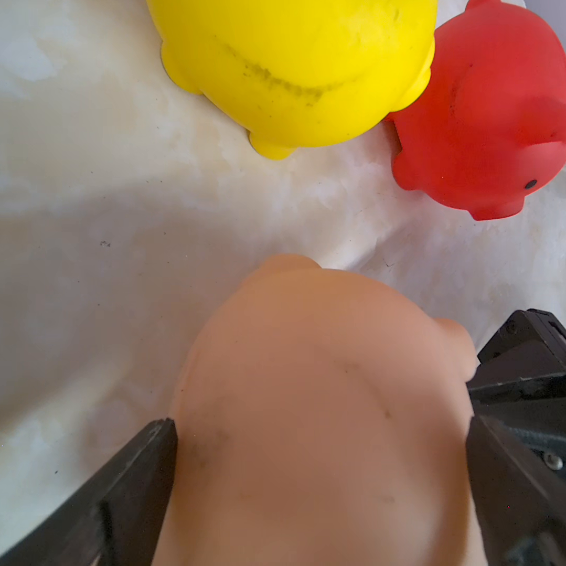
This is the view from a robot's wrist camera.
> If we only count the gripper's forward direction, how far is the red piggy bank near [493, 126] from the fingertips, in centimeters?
~13.2 centimeters
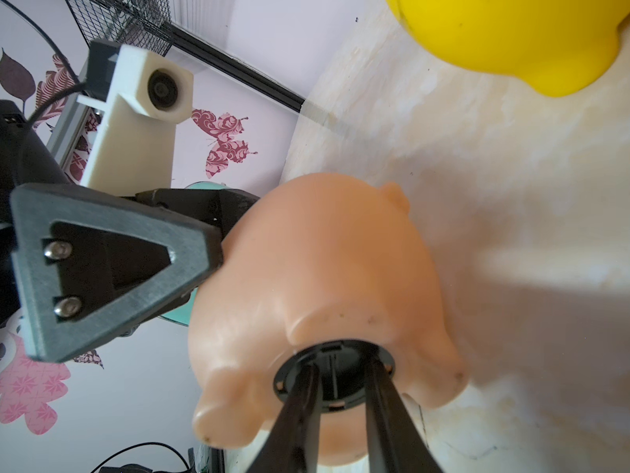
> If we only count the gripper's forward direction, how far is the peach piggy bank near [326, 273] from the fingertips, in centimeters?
~0.5 centimeters
